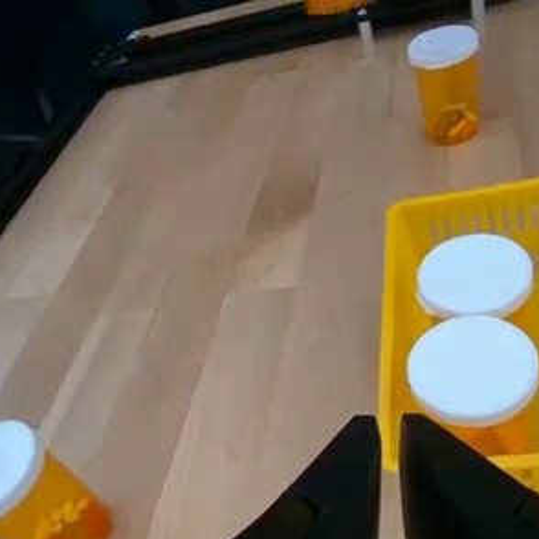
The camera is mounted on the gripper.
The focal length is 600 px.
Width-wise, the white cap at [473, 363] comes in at 0.044 m.
